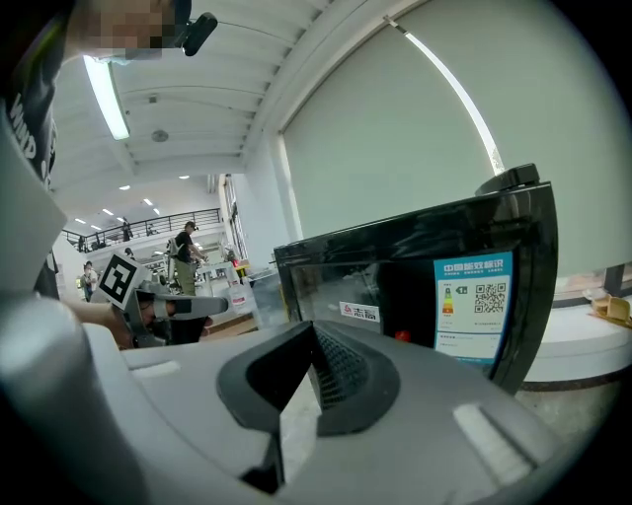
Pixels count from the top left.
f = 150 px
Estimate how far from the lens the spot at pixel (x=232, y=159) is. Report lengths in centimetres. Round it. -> approx. 249 cm
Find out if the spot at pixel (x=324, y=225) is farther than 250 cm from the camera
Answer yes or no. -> no
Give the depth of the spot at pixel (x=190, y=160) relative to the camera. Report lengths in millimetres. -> approx. 1995 mm
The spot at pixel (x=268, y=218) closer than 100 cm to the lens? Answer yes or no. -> no
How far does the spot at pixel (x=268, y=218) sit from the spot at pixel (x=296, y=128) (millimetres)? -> approx. 1303 mm
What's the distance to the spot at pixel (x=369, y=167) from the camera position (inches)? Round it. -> approx. 42 in
